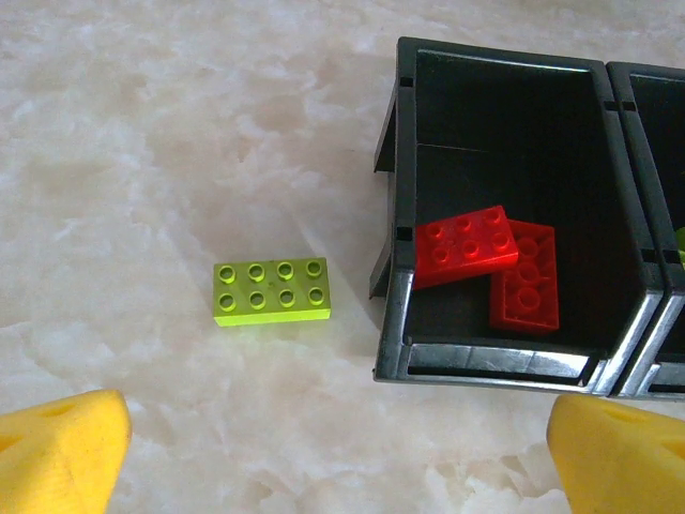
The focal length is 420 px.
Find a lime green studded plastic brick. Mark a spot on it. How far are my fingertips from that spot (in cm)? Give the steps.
Where the fingertips would meet: pixel (339, 414), depth ≈ 9.4 cm
Lime green studded plastic brick: pixel (270, 290), depth ≈ 23.2 cm
Forward = object depth - fingertip depth = 23.2 - 9.4 = 13.8 cm
Right of the fingertips ≈ -3.7 cm
Down from the fingertips ≈ -1.8 cm
Total distance = √(forward² + right² + down²) = √(13.8² + (-3.7)² + (-1.8)²) = 14.4 cm
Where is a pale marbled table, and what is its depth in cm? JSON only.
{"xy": [161, 129], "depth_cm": 29.3}
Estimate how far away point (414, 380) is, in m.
0.207
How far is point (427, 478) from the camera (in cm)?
21.8
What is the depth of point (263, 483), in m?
0.211
